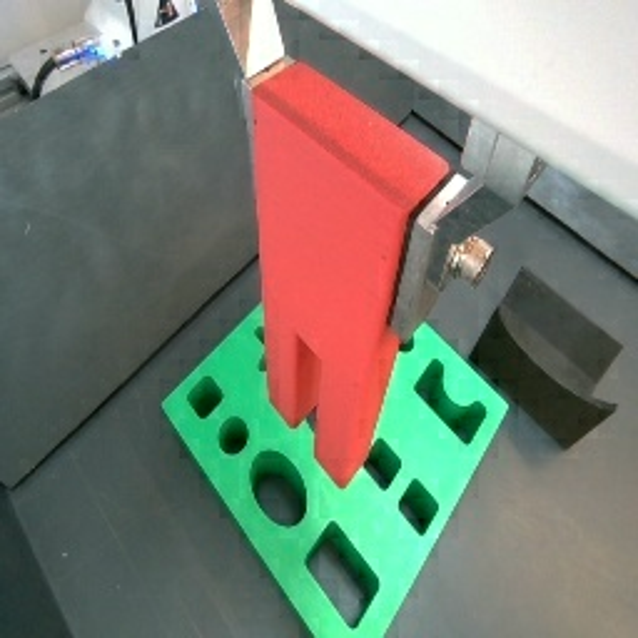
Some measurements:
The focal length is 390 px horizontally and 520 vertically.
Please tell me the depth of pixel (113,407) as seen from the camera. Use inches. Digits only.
15.6

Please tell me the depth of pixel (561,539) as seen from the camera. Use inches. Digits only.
14.3

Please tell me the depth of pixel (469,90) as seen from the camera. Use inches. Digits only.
2.9

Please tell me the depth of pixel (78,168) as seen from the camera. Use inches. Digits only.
14.3

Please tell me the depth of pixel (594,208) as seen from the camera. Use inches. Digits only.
21.7

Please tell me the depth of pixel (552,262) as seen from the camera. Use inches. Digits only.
20.0

